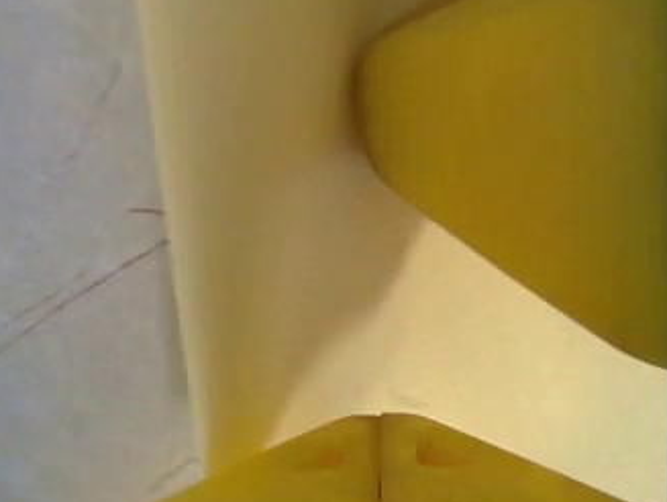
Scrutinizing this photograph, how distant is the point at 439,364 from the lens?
0.111 metres

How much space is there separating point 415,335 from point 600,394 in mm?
52

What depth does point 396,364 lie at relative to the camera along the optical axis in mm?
106

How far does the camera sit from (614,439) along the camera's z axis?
0.149 metres

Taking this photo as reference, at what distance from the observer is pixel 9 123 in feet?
0.220

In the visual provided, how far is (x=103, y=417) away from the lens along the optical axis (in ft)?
0.270

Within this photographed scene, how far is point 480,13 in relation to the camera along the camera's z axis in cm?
7.0

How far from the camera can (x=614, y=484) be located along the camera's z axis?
0.508 feet

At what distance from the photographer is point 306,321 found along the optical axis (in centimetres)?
9.4

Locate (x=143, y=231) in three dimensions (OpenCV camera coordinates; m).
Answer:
(-0.018, -0.002, 0.078)

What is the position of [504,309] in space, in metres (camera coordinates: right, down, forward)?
(0.025, 0.008, 0.116)

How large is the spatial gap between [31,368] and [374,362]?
0.043m

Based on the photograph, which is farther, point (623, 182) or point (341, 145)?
point (341, 145)

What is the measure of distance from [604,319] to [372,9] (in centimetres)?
4.1

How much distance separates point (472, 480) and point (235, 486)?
2.2 centimetres

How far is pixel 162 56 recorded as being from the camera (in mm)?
73

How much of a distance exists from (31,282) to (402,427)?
41 mm

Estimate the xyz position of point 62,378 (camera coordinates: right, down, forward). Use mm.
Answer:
(-25, 12, 78)

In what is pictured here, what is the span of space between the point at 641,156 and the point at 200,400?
0.172ft
